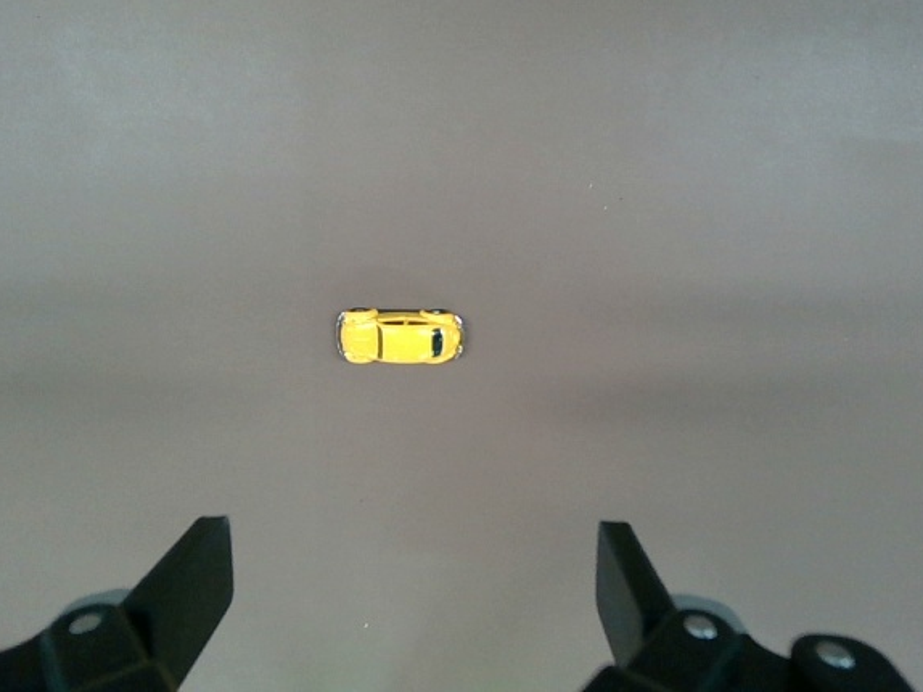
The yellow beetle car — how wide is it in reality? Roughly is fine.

I'd estimate 5 cm.

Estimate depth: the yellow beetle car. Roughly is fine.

The depth is 54 cm.

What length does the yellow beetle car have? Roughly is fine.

Roughly 11 cm at its longest.

